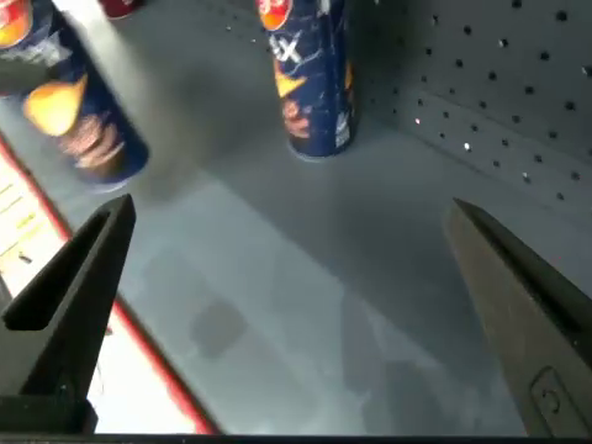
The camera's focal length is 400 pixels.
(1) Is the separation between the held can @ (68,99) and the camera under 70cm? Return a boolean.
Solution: true
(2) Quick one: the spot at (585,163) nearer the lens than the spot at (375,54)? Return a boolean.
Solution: true
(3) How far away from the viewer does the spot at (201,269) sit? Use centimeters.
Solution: 35.2
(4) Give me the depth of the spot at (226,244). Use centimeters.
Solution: 35.9
